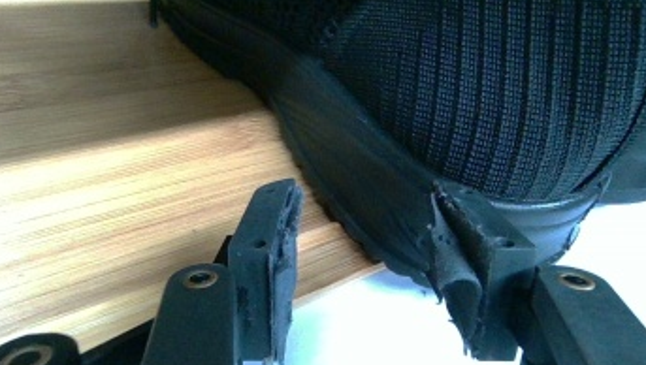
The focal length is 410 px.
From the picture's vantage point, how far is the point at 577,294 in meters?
0.065

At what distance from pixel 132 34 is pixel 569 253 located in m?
0.214

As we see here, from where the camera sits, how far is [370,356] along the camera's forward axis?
0.412 feet

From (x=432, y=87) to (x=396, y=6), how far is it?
0.026 m

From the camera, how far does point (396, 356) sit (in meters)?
0.127

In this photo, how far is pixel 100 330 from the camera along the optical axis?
10.7cm

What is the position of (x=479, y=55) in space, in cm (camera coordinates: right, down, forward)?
(4.3, -3.5, 11.3)

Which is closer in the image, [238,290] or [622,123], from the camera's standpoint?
[238,290]

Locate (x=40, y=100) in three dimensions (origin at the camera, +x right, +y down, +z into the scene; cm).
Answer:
(-10.5, -3.0, 15.3)

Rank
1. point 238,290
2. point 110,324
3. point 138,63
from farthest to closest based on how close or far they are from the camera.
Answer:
point 138,63
point 110,324
point 238,290

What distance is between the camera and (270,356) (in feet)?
0.258

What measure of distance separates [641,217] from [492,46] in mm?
144

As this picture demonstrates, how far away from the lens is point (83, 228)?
0.415 feet

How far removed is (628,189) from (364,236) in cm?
11.3

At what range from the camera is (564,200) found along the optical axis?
4.17 inches

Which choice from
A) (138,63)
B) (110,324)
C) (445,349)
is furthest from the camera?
(138,63)

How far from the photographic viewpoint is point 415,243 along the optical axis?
4.71 inches

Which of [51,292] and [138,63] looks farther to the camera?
[138,63]

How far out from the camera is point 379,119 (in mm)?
130

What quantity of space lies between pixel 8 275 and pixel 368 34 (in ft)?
0.408

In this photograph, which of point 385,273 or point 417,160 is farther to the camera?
point 385,273

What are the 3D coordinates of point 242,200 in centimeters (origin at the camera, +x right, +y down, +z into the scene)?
(-2.9, 0.6, 14.5)

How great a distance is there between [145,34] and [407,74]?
13.1 cm
